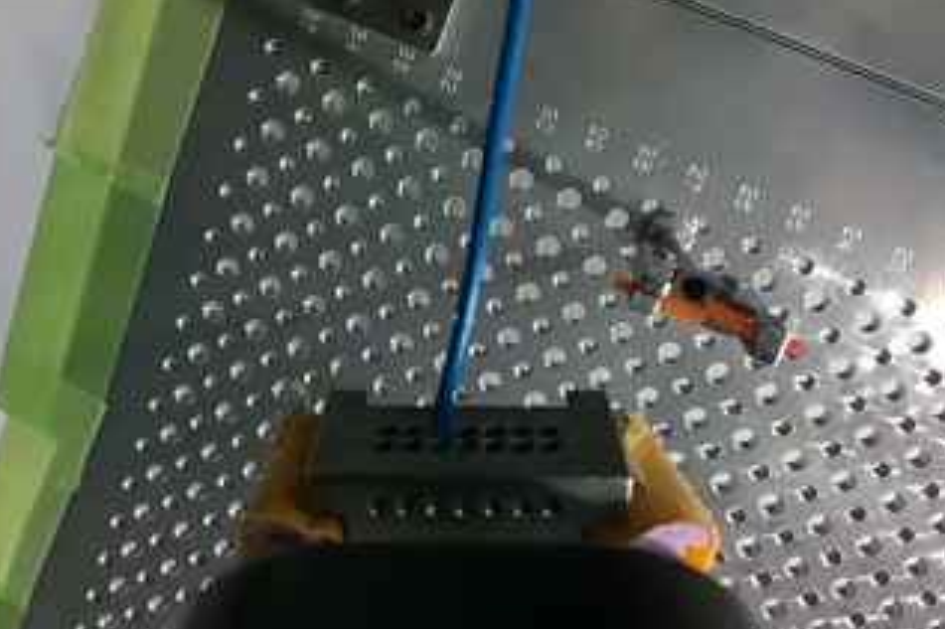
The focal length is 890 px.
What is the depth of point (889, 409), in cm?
34.2
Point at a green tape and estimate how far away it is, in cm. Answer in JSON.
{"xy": [153, 34], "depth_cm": 36.1}
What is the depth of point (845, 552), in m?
0.356
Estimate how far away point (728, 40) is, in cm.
32.6
